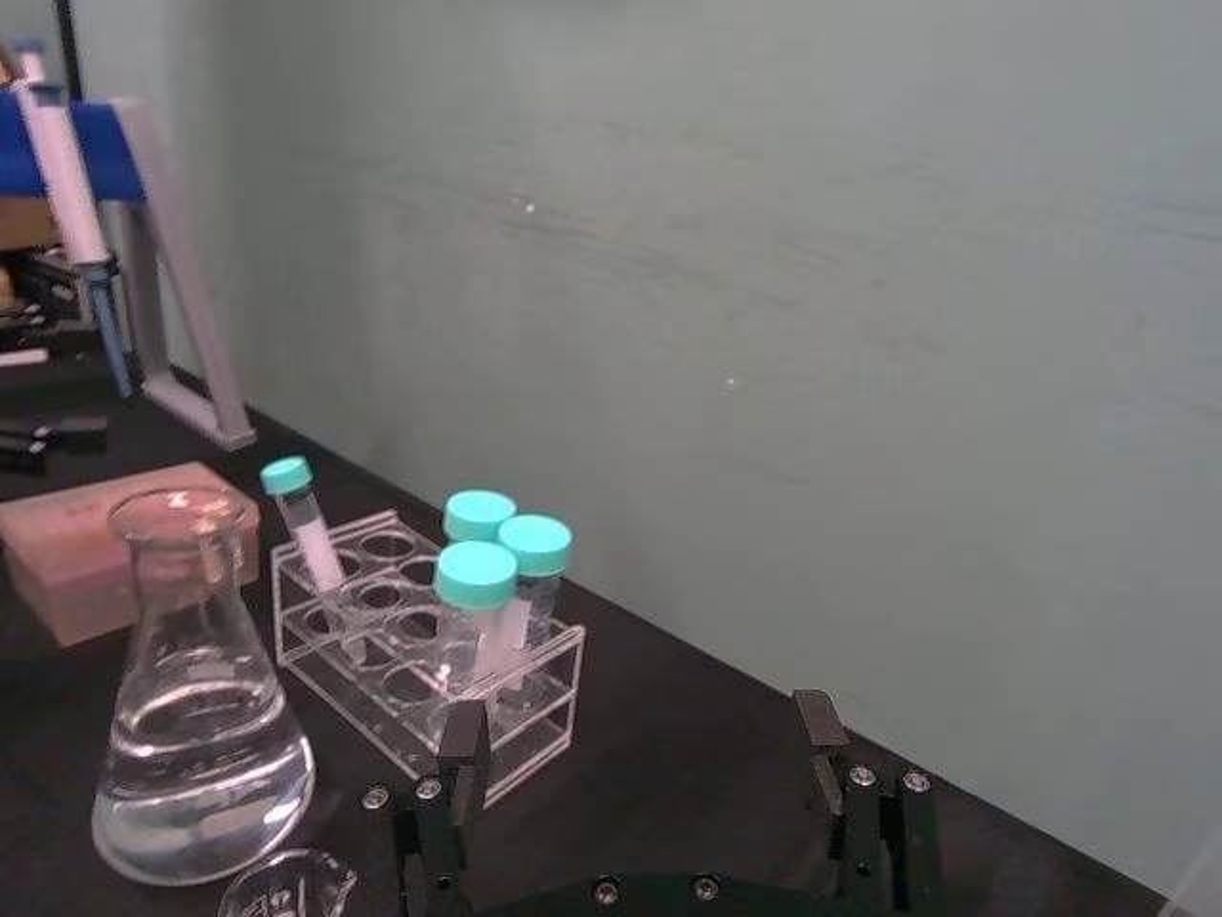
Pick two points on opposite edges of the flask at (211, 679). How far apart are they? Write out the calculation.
Actual size ≈ 15.2 cm
Edge pixels: (197, 883), (224, 494)
Size in the image = √((224 − 197)² + (883 − 494)²) = 390 px
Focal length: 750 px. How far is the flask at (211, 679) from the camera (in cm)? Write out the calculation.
Depth = focal length × actual size ÷ size in the image = 750 × 15.2 ÷ 390 = 29.2 cm
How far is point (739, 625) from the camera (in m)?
0.911
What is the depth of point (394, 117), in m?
1.025
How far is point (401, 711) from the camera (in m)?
0.358
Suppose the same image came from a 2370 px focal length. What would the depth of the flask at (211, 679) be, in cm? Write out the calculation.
Depth = focal length × actual size ÷ size in the image = 2370 × 15.2 ÷ 390 = 92.4 cm
